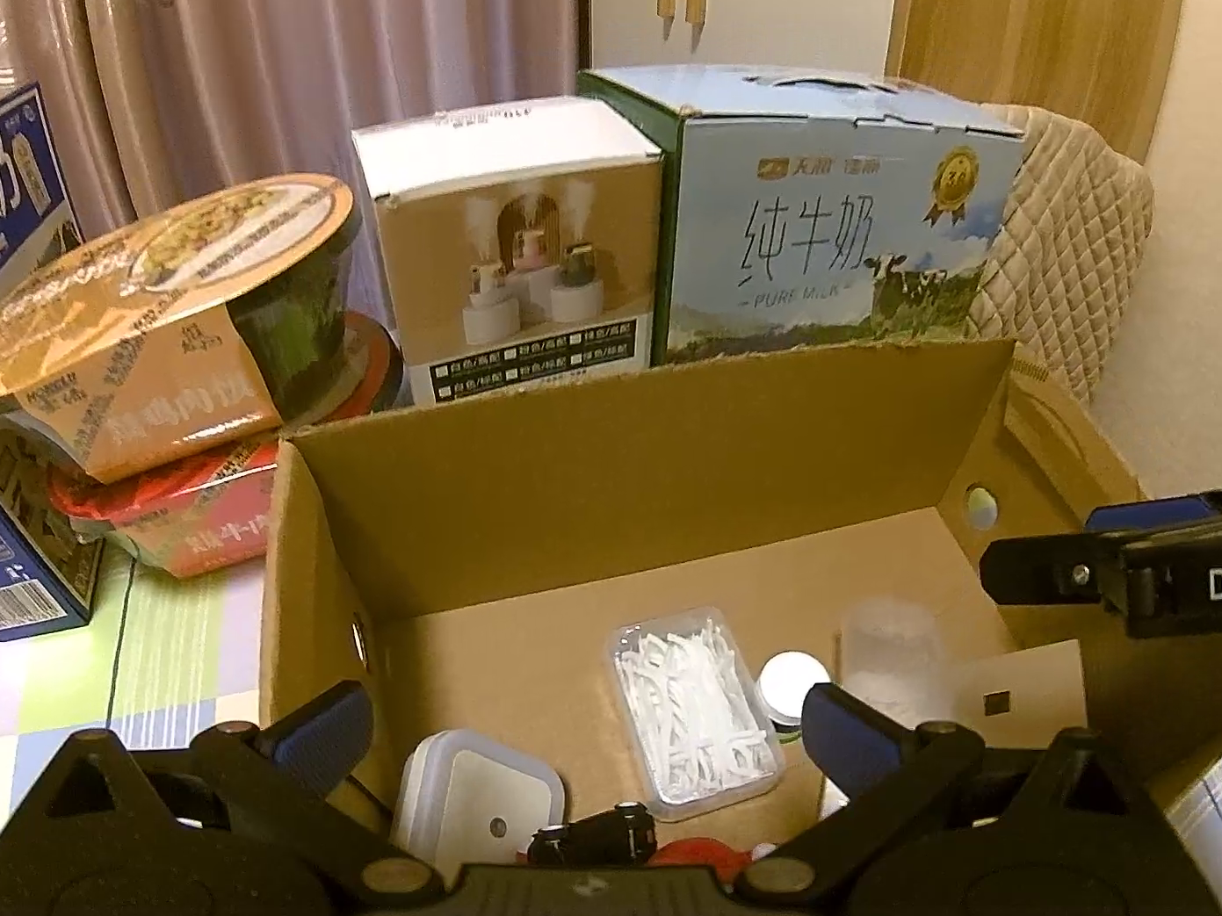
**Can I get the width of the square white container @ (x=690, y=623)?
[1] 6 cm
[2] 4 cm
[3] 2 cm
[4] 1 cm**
[1]

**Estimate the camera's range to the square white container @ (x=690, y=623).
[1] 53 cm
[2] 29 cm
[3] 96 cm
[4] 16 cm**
[2]

